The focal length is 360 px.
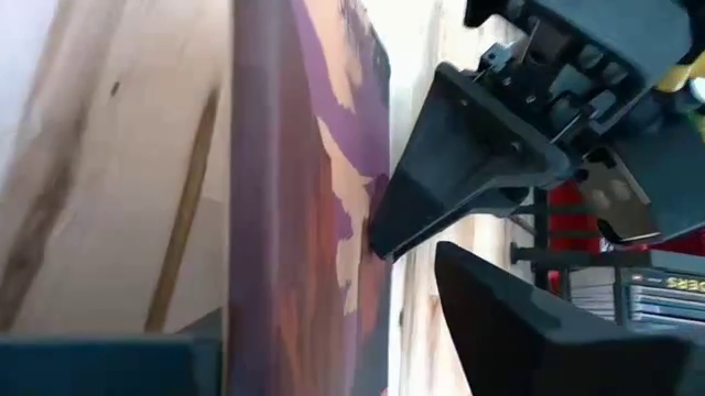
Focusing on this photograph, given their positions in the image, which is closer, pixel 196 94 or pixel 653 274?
pixel 196 94

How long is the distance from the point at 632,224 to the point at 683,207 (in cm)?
1.7

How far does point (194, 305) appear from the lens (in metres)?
0.10

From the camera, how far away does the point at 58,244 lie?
0.254 ft

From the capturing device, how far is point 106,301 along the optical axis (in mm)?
84

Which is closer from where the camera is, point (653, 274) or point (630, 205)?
point (630, 205)

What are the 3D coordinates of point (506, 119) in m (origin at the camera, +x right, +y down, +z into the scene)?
(0.053, -0.027, 0.124)

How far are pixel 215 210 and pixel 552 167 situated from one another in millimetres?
111

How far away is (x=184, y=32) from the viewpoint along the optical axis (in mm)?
103

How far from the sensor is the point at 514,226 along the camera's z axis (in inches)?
18.50

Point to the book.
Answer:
(308, 209)

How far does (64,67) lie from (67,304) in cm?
5.3

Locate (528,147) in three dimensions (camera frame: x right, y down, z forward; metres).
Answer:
(0.060, -0.017, 0.122)

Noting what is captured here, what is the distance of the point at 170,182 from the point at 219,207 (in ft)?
0.06

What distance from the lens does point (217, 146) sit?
0.365 ft

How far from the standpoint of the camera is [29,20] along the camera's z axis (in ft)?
0.25

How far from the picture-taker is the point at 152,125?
0.311ft

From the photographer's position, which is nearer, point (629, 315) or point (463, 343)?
point (463, 343)
